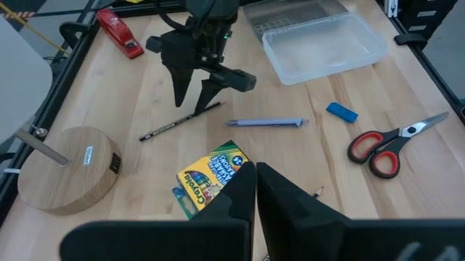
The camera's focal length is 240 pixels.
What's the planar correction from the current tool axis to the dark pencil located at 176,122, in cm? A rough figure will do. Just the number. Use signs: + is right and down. (-11, +7)
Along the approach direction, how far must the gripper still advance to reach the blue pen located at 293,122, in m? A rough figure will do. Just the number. 0.28
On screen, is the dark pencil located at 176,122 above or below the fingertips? above
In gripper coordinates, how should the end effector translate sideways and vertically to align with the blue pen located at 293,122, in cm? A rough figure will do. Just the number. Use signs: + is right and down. (+9, +6)
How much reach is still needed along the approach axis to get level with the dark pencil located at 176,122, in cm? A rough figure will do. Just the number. 30
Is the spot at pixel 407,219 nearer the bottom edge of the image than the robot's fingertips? yes
